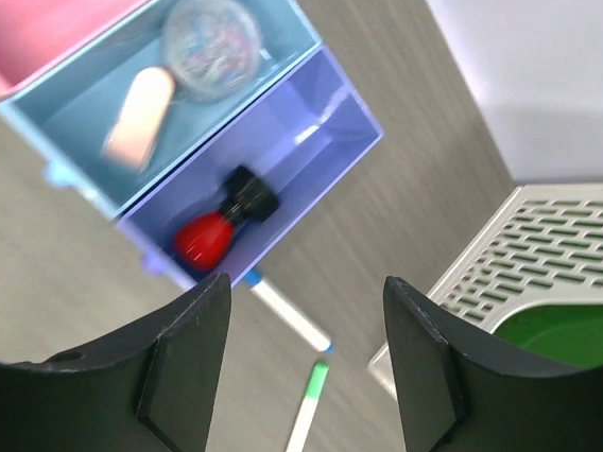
Operator: I'd like to know the distance between the violet bin at (x=323, y=129) and the spot at pixel (x=562, y=341). Answer in mm.
Robot: A straight line from the violet bin at (x=323, y=129) to the spot at pixel (x=562, y=341) would be 244 mm long.
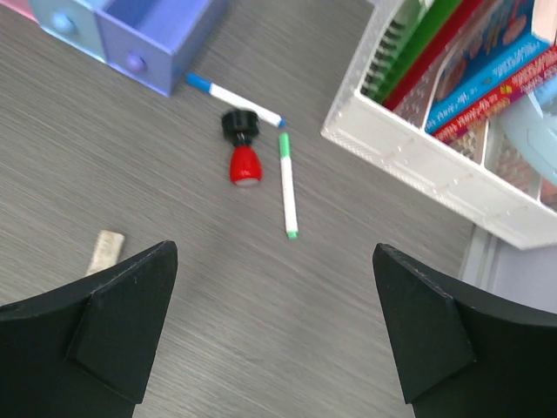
Operator: I'd like to know the distance between the beige eraser at (x=108, y=251) and the spot at pixel (x=170, y=71). Answer in mm.
Robot: A straight line from the beige eraser at (x=108, y=251) to the spot at pixel (x=170, y=71) would be 183 mm long.
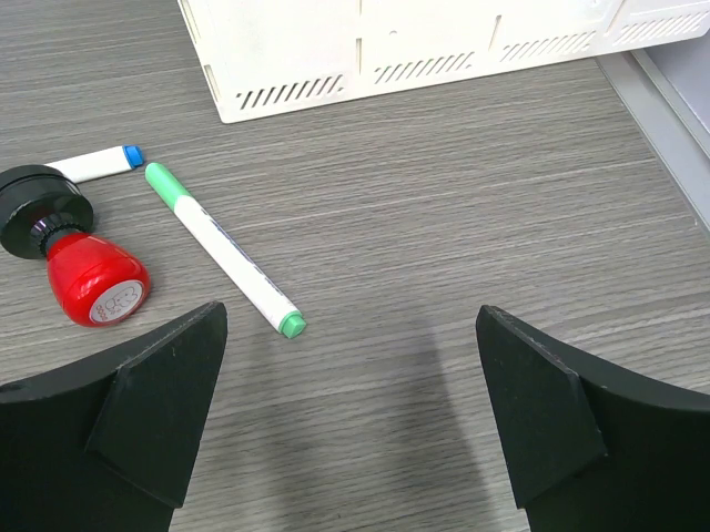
Operator: I'd like to know the distance between the green-capped pen at (x=227, y=253) and the spot at pixel (x=536, y=191). Answer in mm.
Robot: A straight line from the green-capped pen at (x=227, y=253) to the spot at pixel (x=536, y=191) would be 165 mm long.
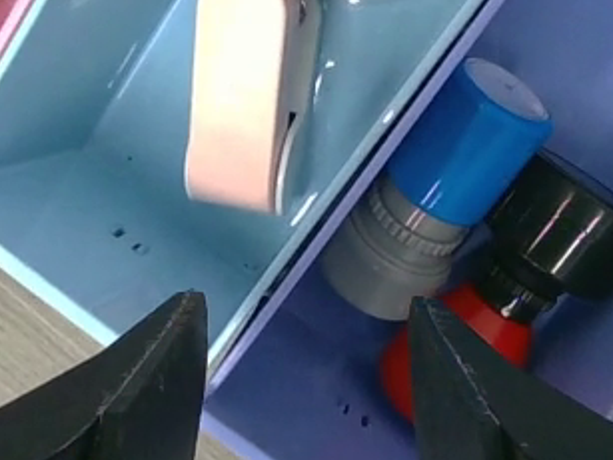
Operator: I'd like to know the distance between the pink eraser at (x=244, y=109) and the spot at pixel (x=26, y=189). Answer in mm.
Robot: A straight line from the pink eraser at (x=244, y=109) to the spot at pixel (x=26, y=189) would be 58 mm long.
